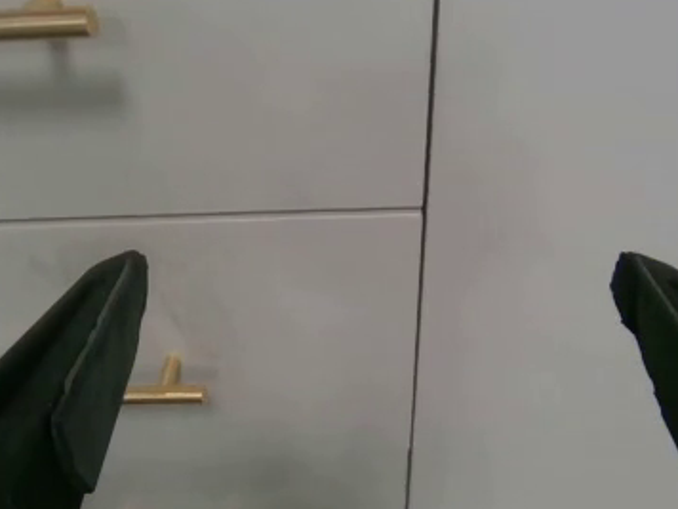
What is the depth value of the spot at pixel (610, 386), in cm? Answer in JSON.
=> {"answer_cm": 40.5}
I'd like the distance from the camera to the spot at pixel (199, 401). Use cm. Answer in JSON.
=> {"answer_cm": 37.0}
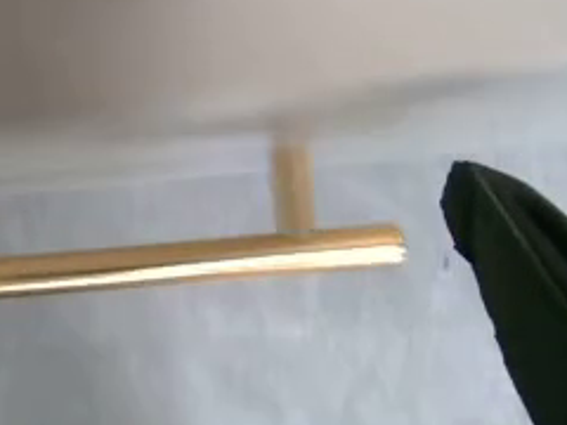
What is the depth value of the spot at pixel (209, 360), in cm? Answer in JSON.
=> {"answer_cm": 29.0}
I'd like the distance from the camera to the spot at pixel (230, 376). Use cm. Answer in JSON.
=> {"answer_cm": 29.2}
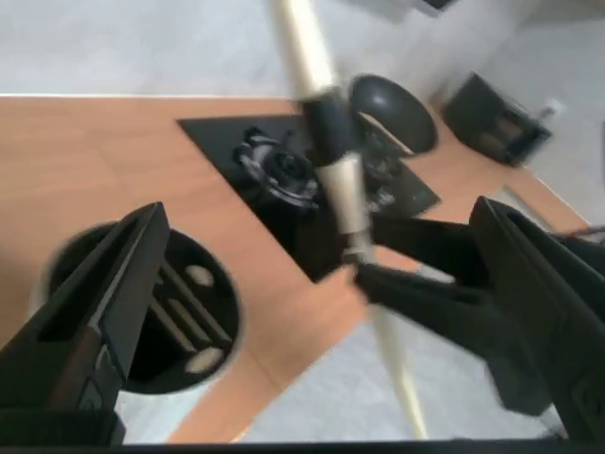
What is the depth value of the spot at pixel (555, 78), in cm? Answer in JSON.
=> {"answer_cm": 174.1}
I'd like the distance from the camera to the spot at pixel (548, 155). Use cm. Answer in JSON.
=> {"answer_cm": 181.3}
